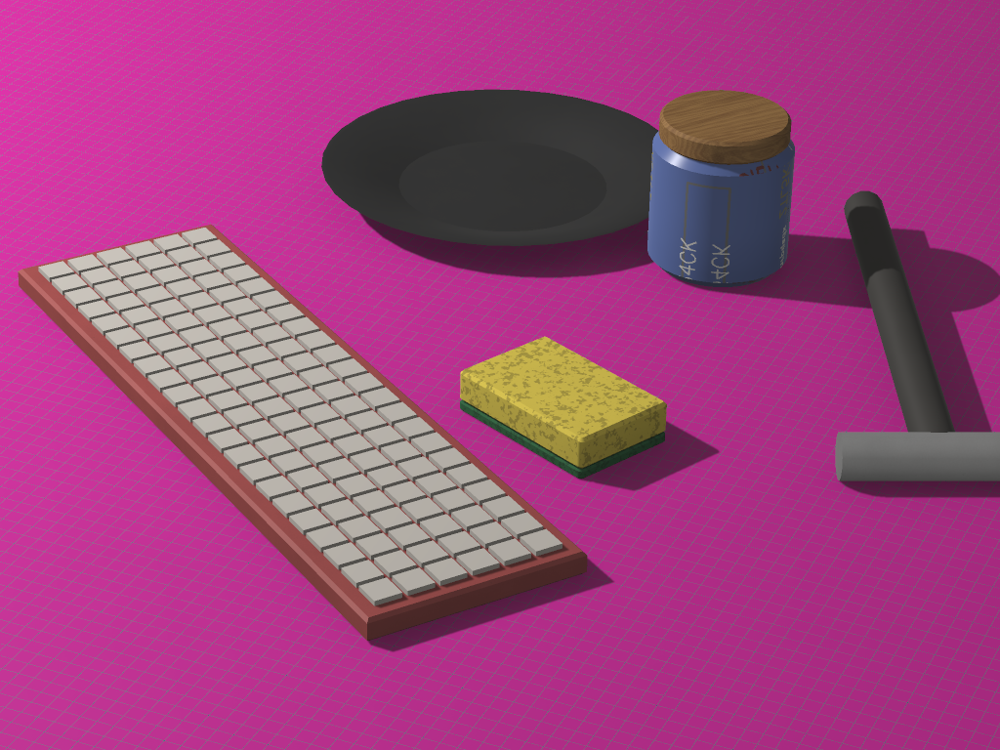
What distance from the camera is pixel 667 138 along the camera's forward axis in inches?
73.67

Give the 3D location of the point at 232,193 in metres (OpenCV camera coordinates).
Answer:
(-0.171, -0.116, 1.997)

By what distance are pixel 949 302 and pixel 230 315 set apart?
1.430 ft

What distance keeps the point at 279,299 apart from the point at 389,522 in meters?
0.257

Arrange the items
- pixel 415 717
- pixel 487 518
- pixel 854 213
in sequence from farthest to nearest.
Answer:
pixel 854 213 > pixel 487 518 > pixel 415 717

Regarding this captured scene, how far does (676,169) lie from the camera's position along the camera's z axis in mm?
1867

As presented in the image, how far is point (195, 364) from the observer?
5.790 feet

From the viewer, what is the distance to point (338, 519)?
1.624 meters

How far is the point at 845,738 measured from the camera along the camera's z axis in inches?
58.78

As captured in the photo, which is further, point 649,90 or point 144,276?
point 649,90

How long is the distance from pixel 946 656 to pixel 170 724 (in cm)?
38.7

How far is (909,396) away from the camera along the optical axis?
1742 millimetres

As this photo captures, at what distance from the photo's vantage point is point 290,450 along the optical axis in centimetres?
168.5

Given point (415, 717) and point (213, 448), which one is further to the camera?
point (213, 448)

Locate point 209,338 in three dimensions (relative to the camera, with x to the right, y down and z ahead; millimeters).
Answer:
(-167, -21, 1792)

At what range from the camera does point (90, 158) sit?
203.8cm

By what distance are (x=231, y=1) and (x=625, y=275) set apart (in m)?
0.504
